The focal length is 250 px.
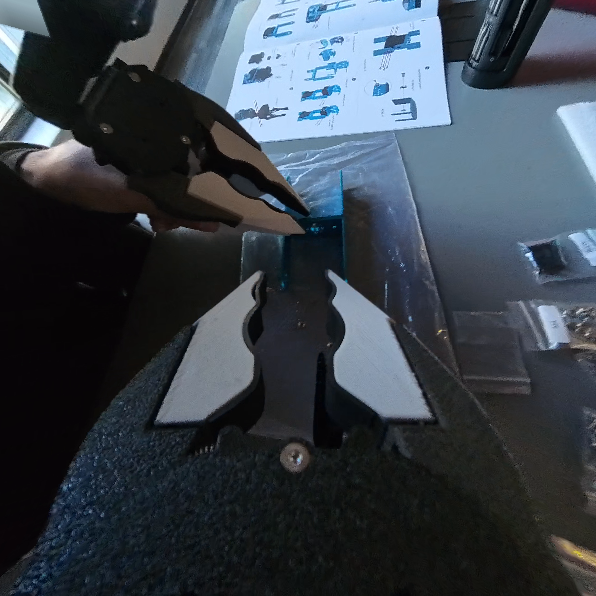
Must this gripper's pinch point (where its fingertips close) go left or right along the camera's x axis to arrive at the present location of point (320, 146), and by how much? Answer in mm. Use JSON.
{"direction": "right", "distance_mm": 27}

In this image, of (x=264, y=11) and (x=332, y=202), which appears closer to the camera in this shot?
(x=332, y=202)

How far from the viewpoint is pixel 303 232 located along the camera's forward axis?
0.227 meters

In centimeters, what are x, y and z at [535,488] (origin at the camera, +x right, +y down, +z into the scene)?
(14.5, 11.6, 15.3)

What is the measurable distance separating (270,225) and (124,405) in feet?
0.547

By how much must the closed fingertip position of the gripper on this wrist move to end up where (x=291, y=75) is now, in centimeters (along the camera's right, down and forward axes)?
(-0.9, -30.4, 20.6)

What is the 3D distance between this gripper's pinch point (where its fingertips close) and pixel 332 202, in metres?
0.145

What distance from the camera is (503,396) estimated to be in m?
0.173

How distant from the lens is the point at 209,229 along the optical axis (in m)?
0.232

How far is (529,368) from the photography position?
17.6 centimetres

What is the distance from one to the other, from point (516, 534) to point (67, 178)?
11.04 inches

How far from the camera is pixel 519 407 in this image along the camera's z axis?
16.9 cm

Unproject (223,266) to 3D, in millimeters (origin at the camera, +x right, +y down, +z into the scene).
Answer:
(-78, -33, 260)

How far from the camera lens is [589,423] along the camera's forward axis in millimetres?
159

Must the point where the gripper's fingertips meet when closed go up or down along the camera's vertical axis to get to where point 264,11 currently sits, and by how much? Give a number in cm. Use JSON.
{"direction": "up", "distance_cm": 48.0}

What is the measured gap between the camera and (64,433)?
0.680ft

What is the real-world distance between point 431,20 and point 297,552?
1.766 ft

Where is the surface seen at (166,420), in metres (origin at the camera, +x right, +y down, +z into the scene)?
(-0.033, 0.031, 0.062)

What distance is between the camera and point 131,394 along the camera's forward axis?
68 millimetres

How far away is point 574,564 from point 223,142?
339 mm

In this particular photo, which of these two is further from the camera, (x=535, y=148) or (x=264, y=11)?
(x=264, y=11)

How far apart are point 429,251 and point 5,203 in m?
0.326

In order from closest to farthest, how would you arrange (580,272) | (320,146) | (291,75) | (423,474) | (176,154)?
(423,474) < (176,154) < (580,272) < (320,146) < (291,75)

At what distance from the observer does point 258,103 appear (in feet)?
1.154

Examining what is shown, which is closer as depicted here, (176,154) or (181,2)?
(176,154)

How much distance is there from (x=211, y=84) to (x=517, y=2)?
379 millimetres

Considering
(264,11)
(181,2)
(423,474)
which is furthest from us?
(181,2)
